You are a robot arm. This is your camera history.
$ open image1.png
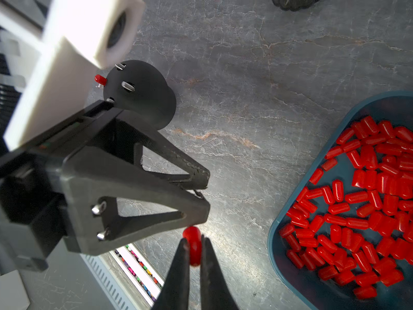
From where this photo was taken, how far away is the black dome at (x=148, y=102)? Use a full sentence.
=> The distance from the camera to the black dome at (x=148, y=102) is 275 millimeters.
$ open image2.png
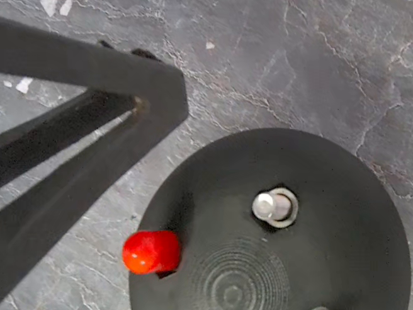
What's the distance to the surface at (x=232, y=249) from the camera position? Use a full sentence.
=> From the lens, the surface at (x=232, y=249) is about 136 millimeters away.
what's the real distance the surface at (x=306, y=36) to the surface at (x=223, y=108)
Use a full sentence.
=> Taking depth into account, the surface at (x=306, y=36) and the surface at (x=223, y=108) are 64 millimeters apart.
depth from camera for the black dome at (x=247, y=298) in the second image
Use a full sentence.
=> Looking through the camera, the black dome at (x=247, y=298) in the second image is about 131 millimeters away.
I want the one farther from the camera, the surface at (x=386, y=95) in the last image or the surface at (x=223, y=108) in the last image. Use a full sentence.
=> Comparing the surface at (x=386, y=95) in the last image with the surface at (x=223, y=108) in the last image, the object at greater depth is the surface at (x=223, y=108) in the last image.
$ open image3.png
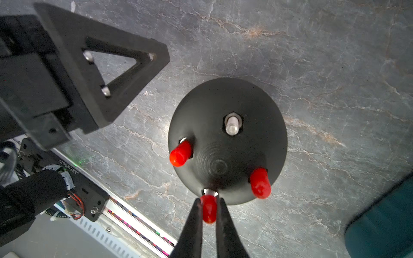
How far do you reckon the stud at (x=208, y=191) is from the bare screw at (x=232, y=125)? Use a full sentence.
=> The segment joining the stud at (x=208, y=191) and the bare screw at (x=232, y=125) has a length of 47 millimeters.
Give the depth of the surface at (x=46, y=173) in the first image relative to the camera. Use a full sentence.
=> The range from the camera to the surface at (x=46, y=173) in the first image is 75 millimeters.
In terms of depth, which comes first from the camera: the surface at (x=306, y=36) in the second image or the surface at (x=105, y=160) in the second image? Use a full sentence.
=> Of the surface at (x=306, y=36) in the second image and the surface at (x=105, y=160) in the second image, the shallower in depth is the surface at (x=105, y=160) in the second image.
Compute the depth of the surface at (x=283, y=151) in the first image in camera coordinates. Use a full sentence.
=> The estimated depth of the surface at (x=283, y=151) in the first image from the camera is 292 millimeters.
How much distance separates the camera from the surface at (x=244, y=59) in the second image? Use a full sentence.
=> The surface at (x=244, y=59) in the second image appears at a camera distance of 269 millimeters.
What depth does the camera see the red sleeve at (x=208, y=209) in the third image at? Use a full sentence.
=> The red sleeve at (x=208, y=209) in the third image appears at a camera distance of 89 millimeters.
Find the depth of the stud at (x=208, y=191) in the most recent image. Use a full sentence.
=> The camera sees the stud at (x=208, y=191) in the most recent image at a depth of 103 millimeters.
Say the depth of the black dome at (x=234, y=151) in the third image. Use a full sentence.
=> The estimated depth of the black dome at (x=234, y=151) in the third image from the camera is 101 millimeters.
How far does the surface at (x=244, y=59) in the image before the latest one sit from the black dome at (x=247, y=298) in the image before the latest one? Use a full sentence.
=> Between the black dome at (x=247, y=298) in the image before the latest one and the surface at (x=244, y=59) in the image before the latest one, the distance is 167 millimeters.
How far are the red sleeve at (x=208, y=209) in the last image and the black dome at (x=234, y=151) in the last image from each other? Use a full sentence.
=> The estimated distance from the black dome at (x=234, y=151) in the last image to the red sleeve at (x=208, y=209) in the last image is 38 millimeters.
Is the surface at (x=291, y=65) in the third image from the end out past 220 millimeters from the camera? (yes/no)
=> Yes
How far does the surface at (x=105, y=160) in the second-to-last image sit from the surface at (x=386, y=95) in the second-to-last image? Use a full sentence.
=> The distance of the surface at (x=386, y=95) in the second-to-last image from the surface at (x=105, y=160) in the second-to-last image is about 170 millimeters.
